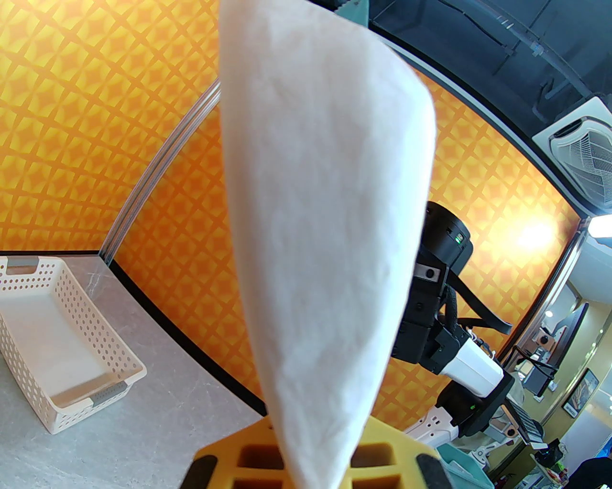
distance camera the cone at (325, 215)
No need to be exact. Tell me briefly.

The cone at (325, 215) is at a depth of 47 mm.

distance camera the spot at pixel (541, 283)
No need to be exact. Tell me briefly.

The spot at pixel (541, 283) is at a depth of 657 mm.

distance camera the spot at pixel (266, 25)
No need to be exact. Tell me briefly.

The spot at pixel (266, 25) is at a depth of 44 mm.

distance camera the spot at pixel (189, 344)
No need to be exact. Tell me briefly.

The spot at pixel (189, 344) is at a depth of 761 mm.

